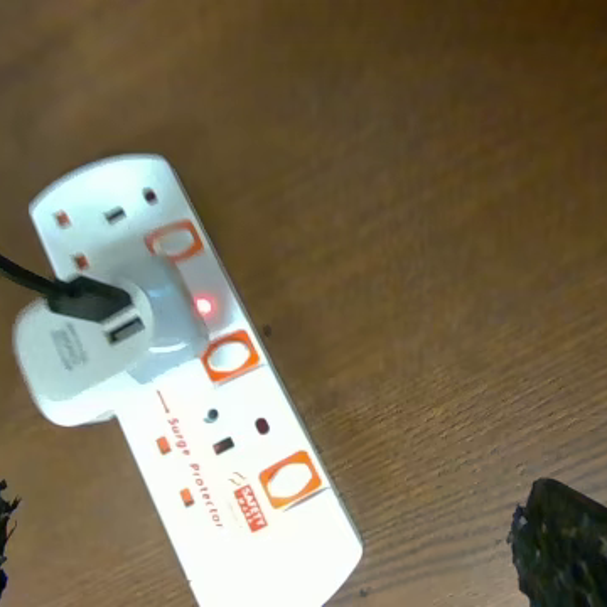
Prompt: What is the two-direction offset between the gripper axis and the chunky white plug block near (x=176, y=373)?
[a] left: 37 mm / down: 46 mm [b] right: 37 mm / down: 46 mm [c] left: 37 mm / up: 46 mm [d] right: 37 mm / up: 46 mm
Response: [a]

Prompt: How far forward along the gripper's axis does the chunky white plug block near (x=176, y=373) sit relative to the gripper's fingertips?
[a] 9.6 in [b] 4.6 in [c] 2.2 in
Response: [b]

